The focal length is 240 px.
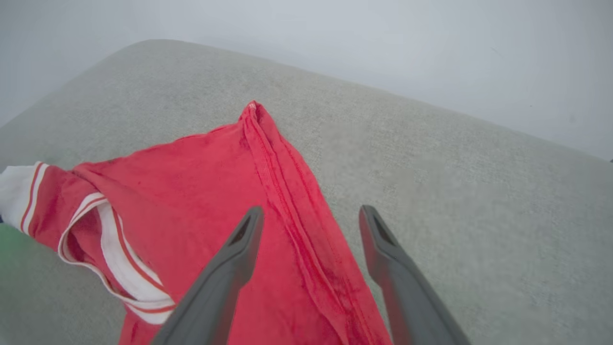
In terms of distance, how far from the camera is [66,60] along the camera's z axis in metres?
0.74

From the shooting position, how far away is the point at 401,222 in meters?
0.22

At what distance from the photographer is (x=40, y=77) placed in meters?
0.70

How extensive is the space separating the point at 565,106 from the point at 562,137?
0.07 m

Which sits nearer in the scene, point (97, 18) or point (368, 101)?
point (368, 101)

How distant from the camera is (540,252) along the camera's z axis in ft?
0.67

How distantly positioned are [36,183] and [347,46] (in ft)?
1.68

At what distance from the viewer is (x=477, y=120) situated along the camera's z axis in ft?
1.03

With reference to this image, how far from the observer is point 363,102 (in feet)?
1.10

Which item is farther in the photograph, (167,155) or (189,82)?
(189,82)

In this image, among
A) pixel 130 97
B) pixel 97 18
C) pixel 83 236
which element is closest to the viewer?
pixel 83 236

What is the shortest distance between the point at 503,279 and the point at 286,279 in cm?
18.1

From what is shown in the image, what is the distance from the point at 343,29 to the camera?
0.46 m

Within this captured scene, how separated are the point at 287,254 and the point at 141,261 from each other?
0.407ft

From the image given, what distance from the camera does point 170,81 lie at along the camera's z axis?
0.40 meters

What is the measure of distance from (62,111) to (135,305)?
0.41 m

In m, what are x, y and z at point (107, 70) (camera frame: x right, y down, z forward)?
(-0.396, -0.203, 0.464)

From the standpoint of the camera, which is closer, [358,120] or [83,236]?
[83,236]

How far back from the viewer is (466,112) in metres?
0.46

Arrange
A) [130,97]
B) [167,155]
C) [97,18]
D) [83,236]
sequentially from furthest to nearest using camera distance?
1. [97,18]
2. [130,97]
3. [167,155]
4. [83,236]

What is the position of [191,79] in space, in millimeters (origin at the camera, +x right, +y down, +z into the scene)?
(-191, -155, 398)

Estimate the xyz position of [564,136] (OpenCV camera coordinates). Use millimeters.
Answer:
(464, -63, 405)

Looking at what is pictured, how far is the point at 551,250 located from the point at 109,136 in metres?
0.53
